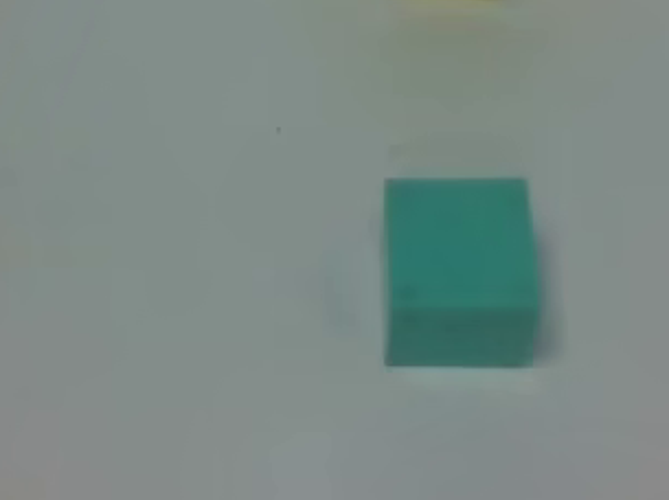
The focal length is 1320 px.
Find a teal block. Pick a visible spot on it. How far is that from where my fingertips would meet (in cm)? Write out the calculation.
Where the fingertips would meet: at (298, 439), depth ~ 12.0 cm
Teal block: at (459, 270), depth ~ 35.9 cm
Ahead = object depth - fingertip depth = 35.9 - 12.0 = 23.9 cm
Right of the fingertips ~ 5.3 cm
Down from the fingertips ~ 1.6 cm
Distance = sqrt(ahead**2 + right**2 + down**2) = sqrt(23.9**2 + 5.3**2 + 1.6**2) = 24.5 cm
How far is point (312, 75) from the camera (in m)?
0.447
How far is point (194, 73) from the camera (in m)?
0.449
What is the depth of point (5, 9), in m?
0.472
